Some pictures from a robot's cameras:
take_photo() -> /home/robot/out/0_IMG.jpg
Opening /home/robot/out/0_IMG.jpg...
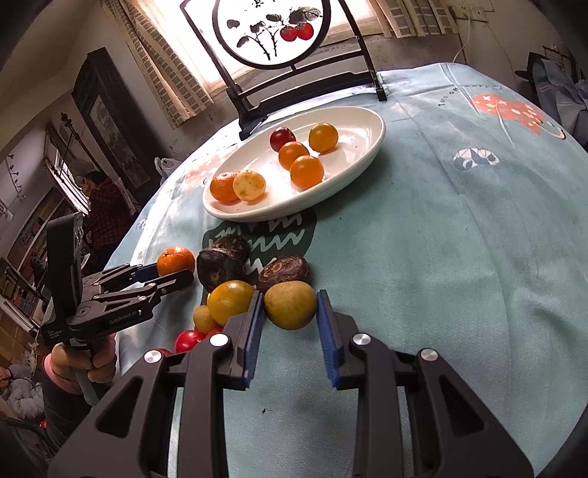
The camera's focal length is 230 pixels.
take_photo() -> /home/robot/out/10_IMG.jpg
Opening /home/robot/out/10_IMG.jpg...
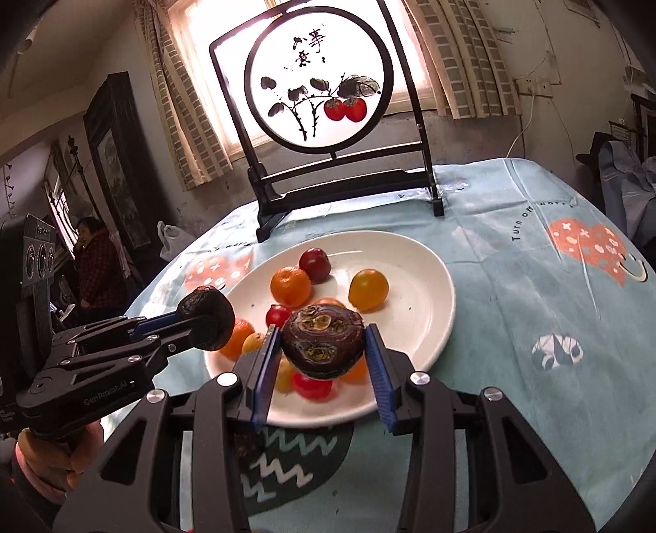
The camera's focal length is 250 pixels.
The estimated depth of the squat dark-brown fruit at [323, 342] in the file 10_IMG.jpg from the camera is 11 centimeters.
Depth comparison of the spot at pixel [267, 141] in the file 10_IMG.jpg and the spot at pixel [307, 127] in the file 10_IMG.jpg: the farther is the spot at pixel [267, 141] in the file 10_IMG.jpg.
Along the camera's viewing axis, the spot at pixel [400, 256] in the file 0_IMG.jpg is 15 centimeters out.
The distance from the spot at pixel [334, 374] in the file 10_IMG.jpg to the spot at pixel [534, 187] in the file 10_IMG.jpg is 47 centimeters.
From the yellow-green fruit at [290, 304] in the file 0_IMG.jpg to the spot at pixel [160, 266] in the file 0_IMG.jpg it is 18 centimeters.
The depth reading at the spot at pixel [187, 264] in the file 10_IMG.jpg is 49 centimeters.
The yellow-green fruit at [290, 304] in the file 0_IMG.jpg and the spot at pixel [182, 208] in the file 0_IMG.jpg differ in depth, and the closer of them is the yellow-green fruit at [290, 304] in the file 0_IMG.jpg.
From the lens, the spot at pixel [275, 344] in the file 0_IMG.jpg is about 15 centimeters away.
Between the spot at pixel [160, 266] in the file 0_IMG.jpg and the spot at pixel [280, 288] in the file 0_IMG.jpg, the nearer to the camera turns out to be the spot at pixel [280, 288] in the file 0_IMG.jpg.
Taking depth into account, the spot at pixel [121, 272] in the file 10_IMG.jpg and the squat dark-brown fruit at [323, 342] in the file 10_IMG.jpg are 205 centimeters apart.
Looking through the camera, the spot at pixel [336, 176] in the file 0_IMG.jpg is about 18 centimeters away.
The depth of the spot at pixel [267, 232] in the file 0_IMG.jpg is 23 centimeters.
